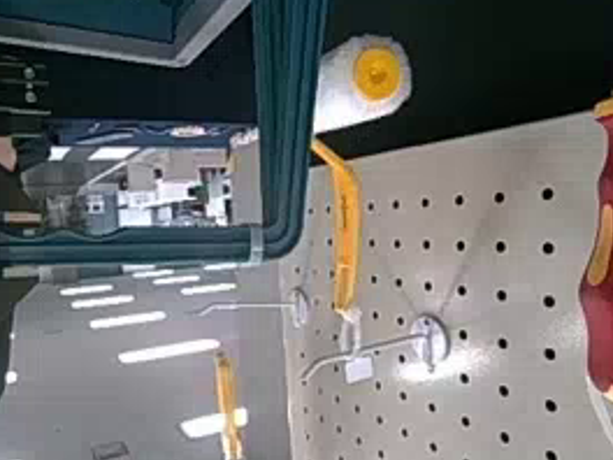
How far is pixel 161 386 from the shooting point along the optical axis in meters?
3.614

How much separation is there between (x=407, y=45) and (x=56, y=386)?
3672 millimetres

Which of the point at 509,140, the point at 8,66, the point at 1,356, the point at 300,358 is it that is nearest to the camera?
the point at 8,66

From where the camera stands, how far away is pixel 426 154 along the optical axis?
35.4 centimetres

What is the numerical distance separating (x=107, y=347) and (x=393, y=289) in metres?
3.762

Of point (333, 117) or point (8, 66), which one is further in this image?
point (333, 117)

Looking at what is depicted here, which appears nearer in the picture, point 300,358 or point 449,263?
point 449,263

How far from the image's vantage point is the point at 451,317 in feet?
1.124

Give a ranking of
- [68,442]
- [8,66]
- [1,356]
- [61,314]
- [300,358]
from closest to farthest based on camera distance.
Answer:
[8,66], [300,358], [1,356], [68,442], [61,314]

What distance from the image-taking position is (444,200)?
343mm

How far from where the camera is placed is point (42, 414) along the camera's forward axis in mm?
3131

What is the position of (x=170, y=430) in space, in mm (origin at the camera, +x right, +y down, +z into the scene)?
(-949, 1407, 3367)

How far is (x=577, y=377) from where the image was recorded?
275 millimetres

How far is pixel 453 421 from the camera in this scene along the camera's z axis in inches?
13.59

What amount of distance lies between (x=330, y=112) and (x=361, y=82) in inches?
1.24

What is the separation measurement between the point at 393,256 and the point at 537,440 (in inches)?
5.90

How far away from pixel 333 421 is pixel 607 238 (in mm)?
355

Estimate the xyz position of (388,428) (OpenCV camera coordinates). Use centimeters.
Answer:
(6.4, 15.8, 40.1)

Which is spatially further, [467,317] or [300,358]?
[300,358]

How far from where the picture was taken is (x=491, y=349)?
31.8 centimetres

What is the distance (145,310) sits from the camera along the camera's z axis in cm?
400.7

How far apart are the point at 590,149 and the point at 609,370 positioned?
0.136 m

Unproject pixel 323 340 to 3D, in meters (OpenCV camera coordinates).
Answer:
(0.015, 0.104, 0.472)
